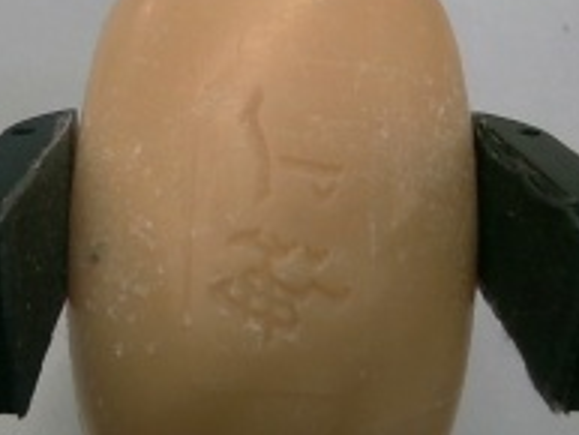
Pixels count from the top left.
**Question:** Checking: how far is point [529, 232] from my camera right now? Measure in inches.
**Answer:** 3.5 inches

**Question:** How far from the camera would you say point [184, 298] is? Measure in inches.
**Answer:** 3.3 inches

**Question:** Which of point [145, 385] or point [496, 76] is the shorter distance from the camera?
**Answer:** point [145, 385]

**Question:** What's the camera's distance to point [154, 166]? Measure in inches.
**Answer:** 3.4 inches

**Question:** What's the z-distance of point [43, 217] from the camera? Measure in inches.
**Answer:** 3.3 inches

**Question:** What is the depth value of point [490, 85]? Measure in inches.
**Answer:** 6.7 inches

